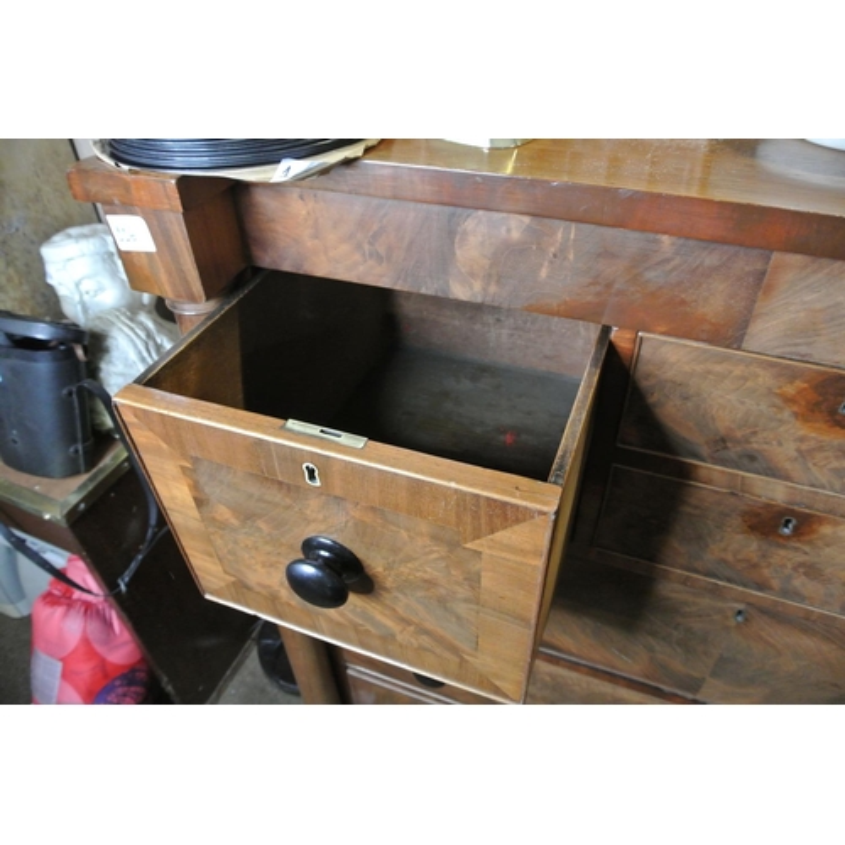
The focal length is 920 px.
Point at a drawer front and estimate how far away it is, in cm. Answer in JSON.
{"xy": [365, 507], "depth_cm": 73.6}
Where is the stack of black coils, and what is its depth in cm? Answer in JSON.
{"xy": [217, 152], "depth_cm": 78.3}
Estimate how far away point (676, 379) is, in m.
0.828
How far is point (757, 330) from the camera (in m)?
0.770
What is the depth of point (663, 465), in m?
0.893
